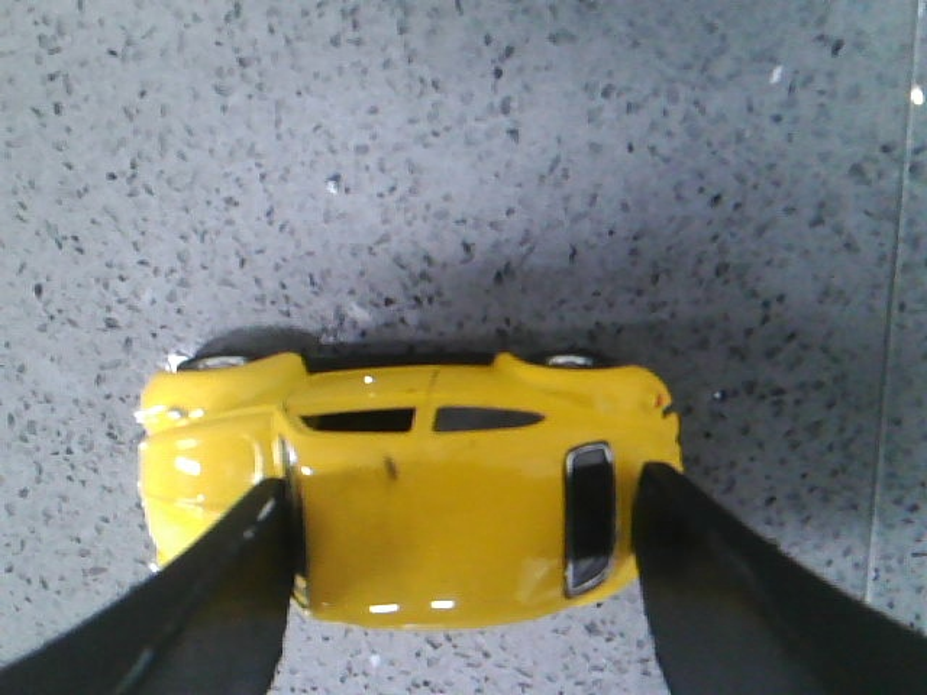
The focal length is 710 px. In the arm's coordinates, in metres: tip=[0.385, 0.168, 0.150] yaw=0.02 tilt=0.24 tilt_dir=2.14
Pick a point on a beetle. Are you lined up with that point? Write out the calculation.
Beetle: pixel (412, 493)
Where the gripper would land: (477, 526)
Offset right in the image ≈ -0.010 m
Offset up in the image ≈ 0.007 m
Image right, in the arm's axes = (cos(yaw), sin(yaw)) = (cos(0.02), sin(0.02)) = (1.000, 0.020)
Image up, in the arm's axes = (-sin(yaw), cos(yaw)) = (-0.020, 1.000)
Move = offset right × image right + offset up × image up = -0.010 × (1.000, 0.020) + 0.007 × (-0.020, 1.000) = (-0.010, 0.007) m
New position = tip + move = (0.385, 0.168) + (-0.010, 0.007) = (0.375, 0.175) m
Distance to move = √((-0.010)² + 0.007²) = 0.012 m
Lined up (within 0.02 m)? 0.012 < 0.02, so yes
